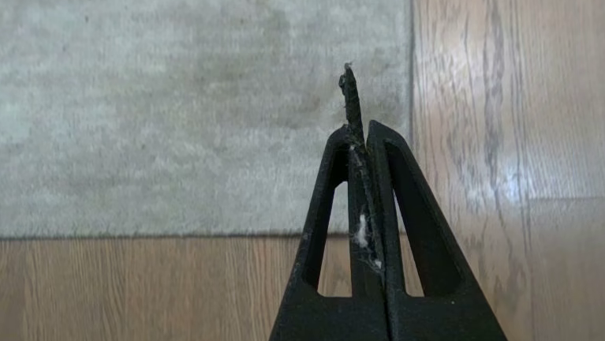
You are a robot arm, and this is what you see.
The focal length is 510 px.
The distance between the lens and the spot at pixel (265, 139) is 643 mm.
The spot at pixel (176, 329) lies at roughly 639 mm from the camera.
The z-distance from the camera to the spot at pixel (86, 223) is 651 mm.
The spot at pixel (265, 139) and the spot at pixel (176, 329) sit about 259 mm from each other.
